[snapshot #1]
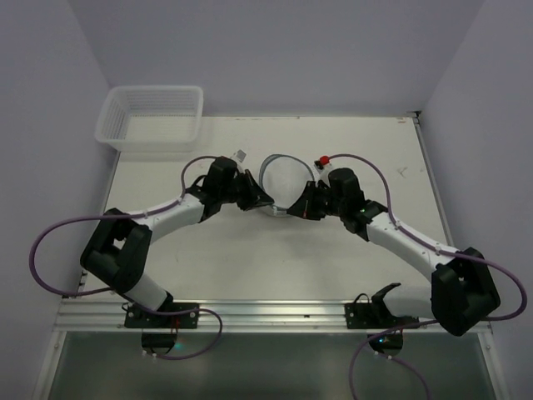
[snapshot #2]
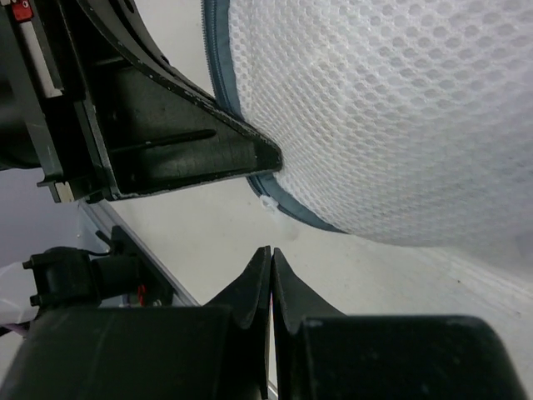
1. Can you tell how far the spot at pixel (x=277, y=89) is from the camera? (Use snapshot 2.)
138 mm.
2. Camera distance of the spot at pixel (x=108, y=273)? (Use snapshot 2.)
471 mm.
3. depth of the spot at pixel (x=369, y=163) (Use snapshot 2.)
124 mm.
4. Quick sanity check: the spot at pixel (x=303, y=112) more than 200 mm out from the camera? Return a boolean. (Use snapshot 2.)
False
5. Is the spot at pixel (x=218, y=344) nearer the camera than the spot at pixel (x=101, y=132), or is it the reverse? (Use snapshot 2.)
The spot at pixel (x=218, y=344).
